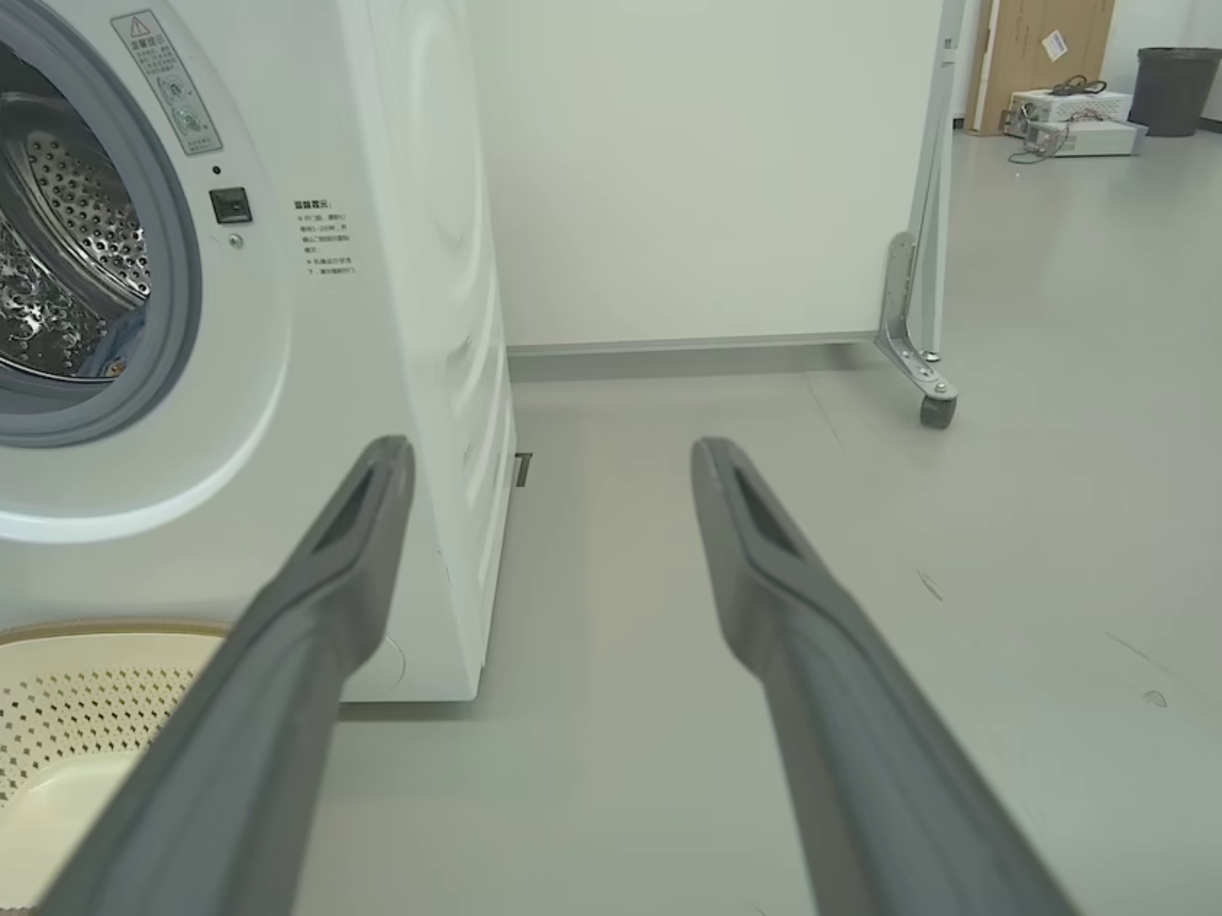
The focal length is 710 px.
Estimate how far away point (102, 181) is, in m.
0.70
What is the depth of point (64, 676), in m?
0.57
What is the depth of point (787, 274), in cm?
101.6
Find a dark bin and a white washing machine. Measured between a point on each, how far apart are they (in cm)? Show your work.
Dark bin: pixel (1179, 70), depth: about 242.9 cm
White washing machine: pixel (44, 123), depth: about 67.0 cm
Difference in the image plane: about 299.2 cm
Depth difference = 242.9 - 67.0 = 175.9 cm
Total distance = sqrt(difference in the image plane^2 + depth difference^2) = sqrt(299.2^2 + 175.9^2) = 347.1 cm
